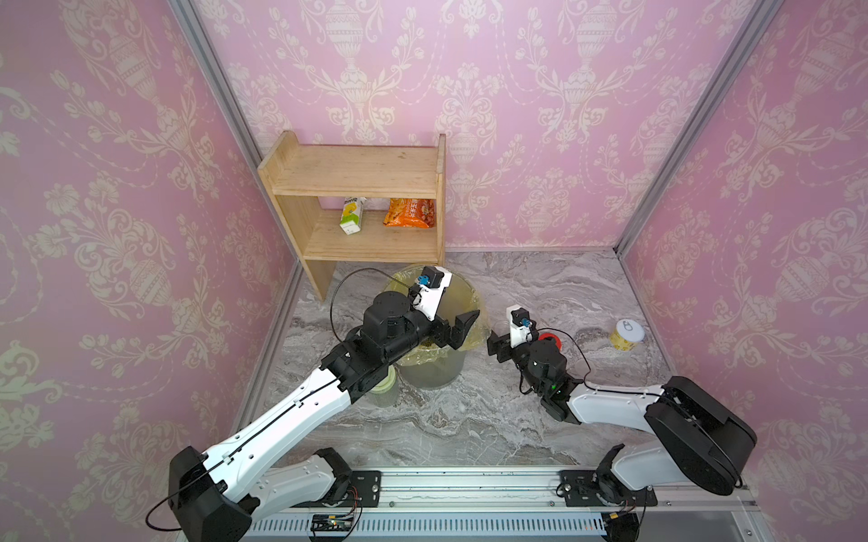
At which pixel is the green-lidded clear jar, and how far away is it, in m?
(385, 394), 0.763 m
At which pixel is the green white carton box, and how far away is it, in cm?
(351, 221), 94.1 cm
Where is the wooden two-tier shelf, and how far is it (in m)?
(314, 234), 0.979 m
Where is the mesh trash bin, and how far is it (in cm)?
(431, 364), 67.6 cm
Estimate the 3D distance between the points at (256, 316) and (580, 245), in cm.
113.3
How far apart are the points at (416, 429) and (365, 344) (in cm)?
40.2
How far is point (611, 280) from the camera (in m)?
1.14
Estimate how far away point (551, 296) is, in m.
1.10
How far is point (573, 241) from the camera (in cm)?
125.3
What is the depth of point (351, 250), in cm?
93.5
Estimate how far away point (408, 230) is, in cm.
98.7
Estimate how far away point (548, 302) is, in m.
1.08
